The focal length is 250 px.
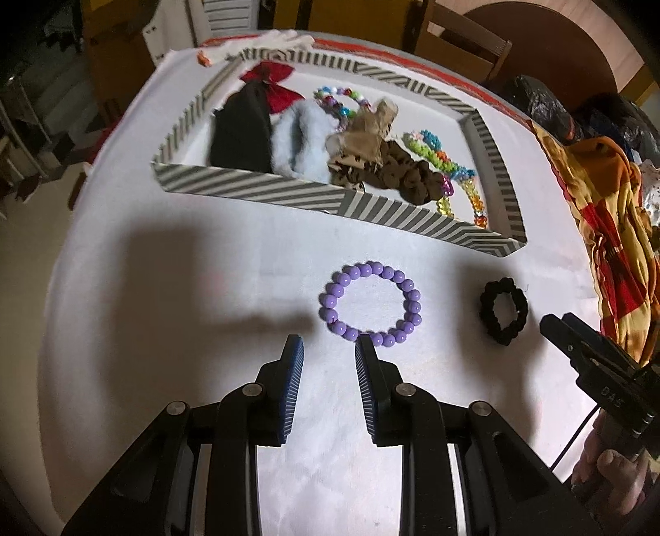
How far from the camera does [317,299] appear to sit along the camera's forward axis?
170 mm

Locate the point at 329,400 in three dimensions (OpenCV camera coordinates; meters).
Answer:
(-0.001, 0.080, 0.151)

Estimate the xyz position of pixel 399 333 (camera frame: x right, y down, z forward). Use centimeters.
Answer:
(4.8, 3.9, 16.8)

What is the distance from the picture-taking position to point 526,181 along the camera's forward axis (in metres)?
0.29

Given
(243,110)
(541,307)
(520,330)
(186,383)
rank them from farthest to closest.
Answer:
(541,307) → (520,330) → (243,110) → (186,383)

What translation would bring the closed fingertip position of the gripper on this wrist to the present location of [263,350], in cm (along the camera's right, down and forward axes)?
(-4.2, 1.2, 2.2)

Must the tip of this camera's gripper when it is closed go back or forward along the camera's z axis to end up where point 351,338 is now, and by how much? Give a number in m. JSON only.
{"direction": "forward", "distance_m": 0.032}

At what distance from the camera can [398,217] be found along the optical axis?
0.18 metres

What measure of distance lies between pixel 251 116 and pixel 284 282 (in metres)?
0.13

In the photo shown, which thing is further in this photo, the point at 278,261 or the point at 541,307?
the point at 541,307

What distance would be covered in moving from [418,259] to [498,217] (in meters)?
0.12

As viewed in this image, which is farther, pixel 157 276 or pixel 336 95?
pixel 336 95

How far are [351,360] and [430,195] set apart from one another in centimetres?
15.3

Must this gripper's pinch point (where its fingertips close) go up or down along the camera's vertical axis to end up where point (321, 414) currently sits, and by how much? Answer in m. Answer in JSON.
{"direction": "down", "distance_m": 0.055}

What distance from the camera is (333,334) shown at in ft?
0.54

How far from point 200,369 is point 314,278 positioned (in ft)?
0.33

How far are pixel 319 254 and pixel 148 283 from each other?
12.9 cm

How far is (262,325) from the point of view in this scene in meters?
0.16

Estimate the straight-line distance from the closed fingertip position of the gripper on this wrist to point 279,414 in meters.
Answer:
0.06

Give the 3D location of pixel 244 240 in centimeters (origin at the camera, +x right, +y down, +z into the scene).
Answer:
(-6.1, -2.6, 17.3)

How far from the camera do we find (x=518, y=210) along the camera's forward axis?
199 millimetres

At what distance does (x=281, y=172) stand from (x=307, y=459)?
0.20m

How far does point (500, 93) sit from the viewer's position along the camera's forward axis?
588 millimetres

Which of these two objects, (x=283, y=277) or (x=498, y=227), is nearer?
(x=283, y=277)

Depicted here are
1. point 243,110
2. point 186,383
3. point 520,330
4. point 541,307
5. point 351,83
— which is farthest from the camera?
point 351,83

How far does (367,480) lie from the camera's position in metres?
0.14

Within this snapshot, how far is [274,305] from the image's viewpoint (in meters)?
0.16
